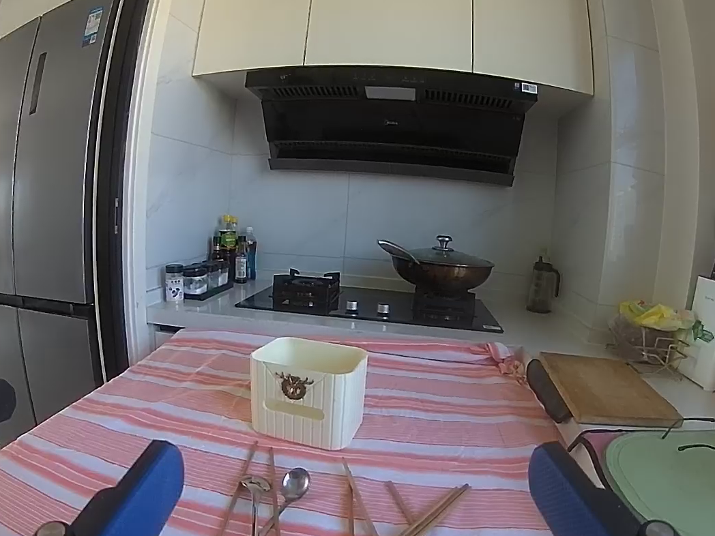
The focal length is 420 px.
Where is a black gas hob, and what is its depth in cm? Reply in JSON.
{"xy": [302, 294], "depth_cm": 128.2}
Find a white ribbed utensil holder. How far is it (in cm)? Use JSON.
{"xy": [306, 386], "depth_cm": 58.2}
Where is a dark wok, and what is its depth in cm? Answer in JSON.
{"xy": [439, 269], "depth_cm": 113.7}
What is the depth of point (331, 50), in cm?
105.1
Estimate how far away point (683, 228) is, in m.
0.809
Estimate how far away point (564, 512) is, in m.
0.087
